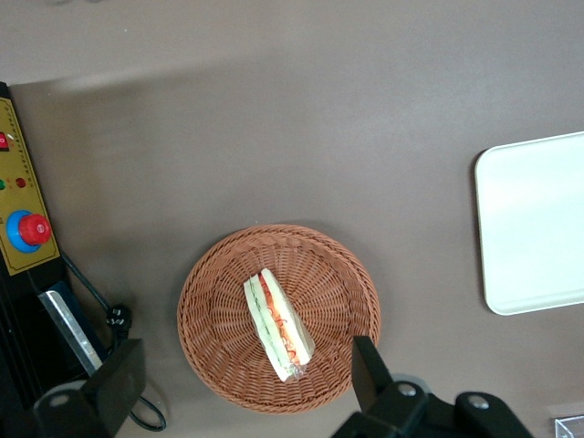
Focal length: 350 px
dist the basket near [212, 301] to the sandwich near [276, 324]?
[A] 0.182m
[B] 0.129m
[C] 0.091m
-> [B]
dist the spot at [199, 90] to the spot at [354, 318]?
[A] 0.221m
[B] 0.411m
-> [B]
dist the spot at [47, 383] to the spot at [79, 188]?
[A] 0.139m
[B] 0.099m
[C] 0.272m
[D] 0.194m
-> [C]
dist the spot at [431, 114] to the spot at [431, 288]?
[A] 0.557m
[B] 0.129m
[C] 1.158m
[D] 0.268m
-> [D]
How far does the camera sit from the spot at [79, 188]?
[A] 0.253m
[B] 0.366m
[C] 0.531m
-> [C]
